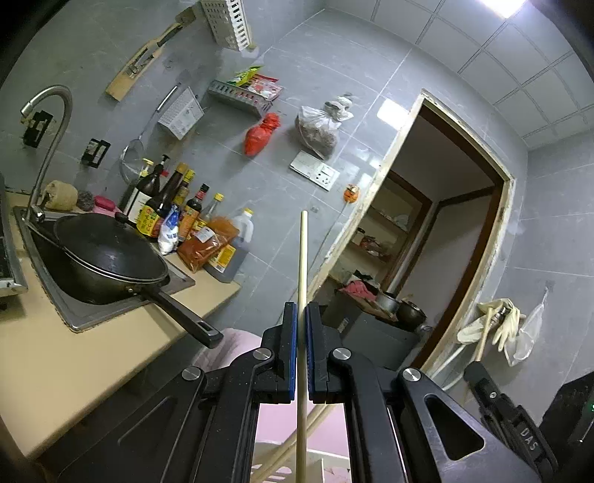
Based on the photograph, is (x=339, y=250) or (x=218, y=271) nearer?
(x=218, y=271)

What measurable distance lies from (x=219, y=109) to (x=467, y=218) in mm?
1754

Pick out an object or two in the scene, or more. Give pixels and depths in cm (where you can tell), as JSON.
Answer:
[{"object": "black wok", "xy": [107, 260], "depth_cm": 30.2}, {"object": "pale chopstick", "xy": [302, 268]}, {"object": "white container", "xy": [315, 470]}]

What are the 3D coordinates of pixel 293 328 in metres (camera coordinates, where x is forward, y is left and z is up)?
(0.096, 0.002, -0.034)

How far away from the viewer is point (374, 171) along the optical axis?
813mm

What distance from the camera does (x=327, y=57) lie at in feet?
2.573

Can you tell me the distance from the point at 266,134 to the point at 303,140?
0.133 metres

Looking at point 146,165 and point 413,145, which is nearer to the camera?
point 146,165

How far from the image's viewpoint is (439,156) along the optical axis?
1447 millimetres

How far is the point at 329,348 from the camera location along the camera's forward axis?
84 millimetres

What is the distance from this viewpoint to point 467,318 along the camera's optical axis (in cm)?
82.6

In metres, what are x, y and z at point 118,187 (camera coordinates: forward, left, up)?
(0.563, 0.600, 0.213)

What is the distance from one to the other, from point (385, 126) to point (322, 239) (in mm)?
554

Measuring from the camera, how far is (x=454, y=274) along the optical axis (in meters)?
1.255

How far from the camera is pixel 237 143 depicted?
2.594 feet

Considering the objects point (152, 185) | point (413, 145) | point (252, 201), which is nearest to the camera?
point (152, 185)

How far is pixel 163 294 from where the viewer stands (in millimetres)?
335

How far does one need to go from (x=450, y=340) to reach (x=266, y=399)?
1101 mm
